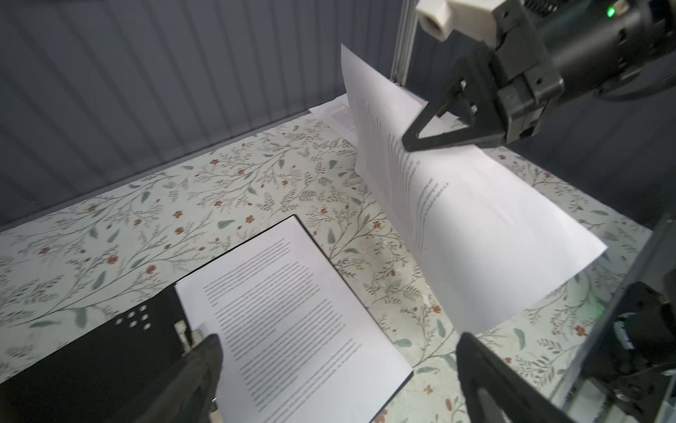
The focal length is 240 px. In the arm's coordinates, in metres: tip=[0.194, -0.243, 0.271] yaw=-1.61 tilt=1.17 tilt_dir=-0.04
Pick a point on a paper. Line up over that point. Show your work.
Paper: pixel (496, 245)
Going straight down, the gripper lands at: (336, 402)
Offset right in the picture ~ 0.122 m
Offset up in the picture ~ 0.075 m
Picture right, in the arm's axes = (cos(yaw), sin(yaw)) = (cos(-1.61), sin(-1.61)) = (-0.039, -0.999)
Picture up, in the arm's axes = (-sin(yaw), cos(yaw)) = (0.999, -0.039)
Move = offset right * picture right + offset up * picture up = 0.122 * (-0.039, -0.999) + 0.075 * (0.999, -0.039) = (0.070, -0.125) m
New position = tip + move = (0.194, -0.243) + (0.070, -0.125) = (0.264, -0.368) m
Distance to move = sqrt(0.070**2 + (-0.125)**2) = 0.143 m
Lined up before the move (within 0.02 m)? 0.143 >= 0.02, so no
